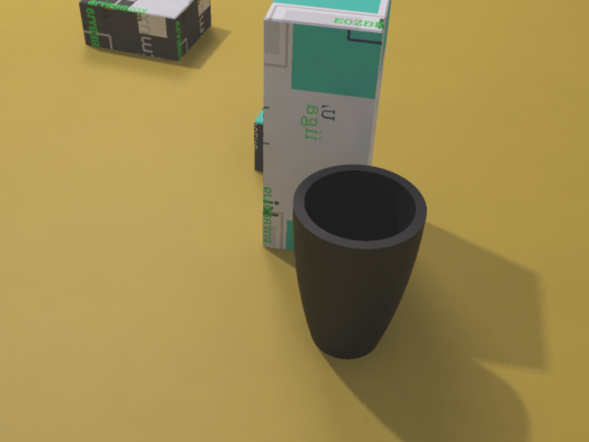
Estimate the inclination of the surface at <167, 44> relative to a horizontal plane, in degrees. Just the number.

90

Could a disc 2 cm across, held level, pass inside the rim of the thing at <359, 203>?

yes

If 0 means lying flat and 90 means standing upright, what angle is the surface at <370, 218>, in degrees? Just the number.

85

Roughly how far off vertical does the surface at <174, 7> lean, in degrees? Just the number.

90

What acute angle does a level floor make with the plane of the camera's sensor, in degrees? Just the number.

50

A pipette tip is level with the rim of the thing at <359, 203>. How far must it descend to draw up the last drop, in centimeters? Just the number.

7

